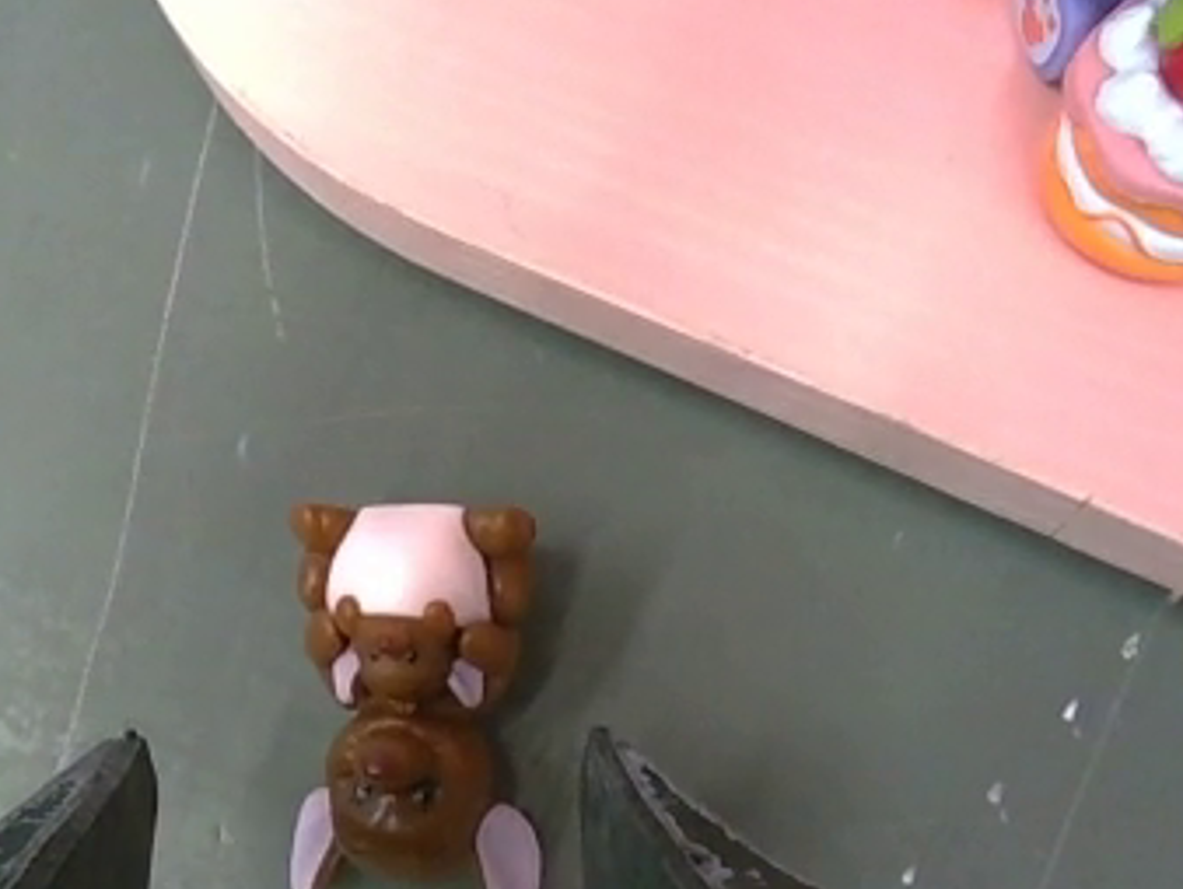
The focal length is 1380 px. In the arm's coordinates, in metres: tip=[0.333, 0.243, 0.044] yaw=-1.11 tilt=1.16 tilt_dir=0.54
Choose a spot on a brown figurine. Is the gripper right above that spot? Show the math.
Brown figurine: pixel (414, 589)
Spot straight below the gripper: (381, 781)
Gap right in the image: about 0.006 m
Gap up in the image: about 0.021 m
Image right, in the arm's axes = (cos(yaw), sin(yaw)) = (cos(-1.11), sin(-1.11)) = (0.445, -0.896)
Image up, in the arm's axes = (-sin(yaw), cos(yaw)) = (0.896, 0.445)
Move = gap right * image right + gap up * image up = 0.006 * (0.445, -0.896) + 0.021 * (0.896, 0.445) = (0.021, 0.004) m
Goal = tip + move = (0.333, 0.243) + (0.021, 0.004) = (0.354, 0.247) m
Distance to move = sqrt(0.021^2 + 0.004^2) = 0.021 m
Lined up (within 0.02 m)? 0.021 >= 0.02, so no
